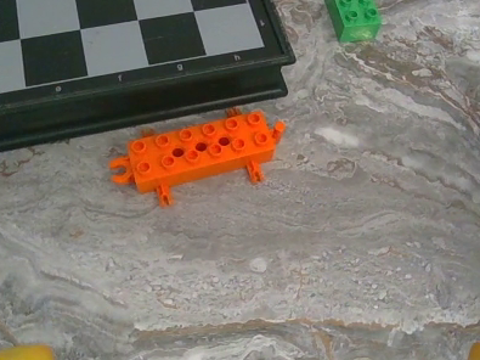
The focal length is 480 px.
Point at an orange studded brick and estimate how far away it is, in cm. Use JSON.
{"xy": [237, 142], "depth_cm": 32.6}
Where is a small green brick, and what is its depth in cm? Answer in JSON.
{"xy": [350, 4], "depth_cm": 38.2}
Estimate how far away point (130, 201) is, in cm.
32.3
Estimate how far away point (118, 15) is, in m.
0.334
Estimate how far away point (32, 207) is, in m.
0.316
